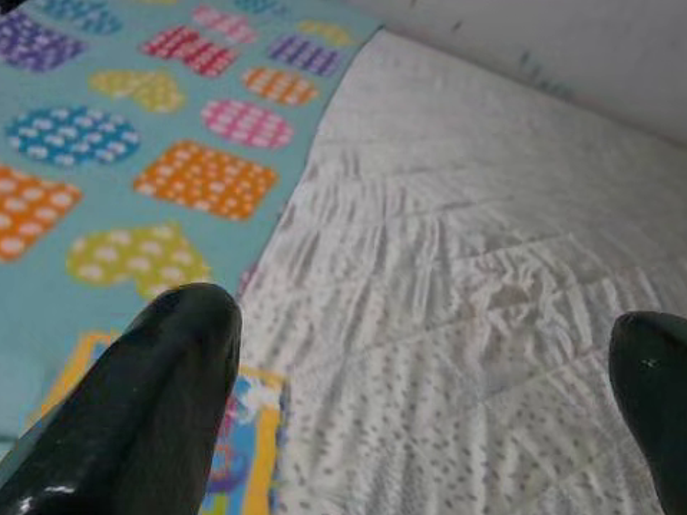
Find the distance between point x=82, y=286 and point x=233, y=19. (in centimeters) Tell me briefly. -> A string stretched from point x=82, y=286 to point x=233, y=19 would measure 76.2 cm.
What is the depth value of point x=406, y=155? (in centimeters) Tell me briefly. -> The range from the camera to point x=406, y=155 is 91.3 cm.
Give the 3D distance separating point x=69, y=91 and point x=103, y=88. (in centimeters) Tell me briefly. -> Between point x=69, y=91 and point x=103, y=88, the distance is 4.4 cm.
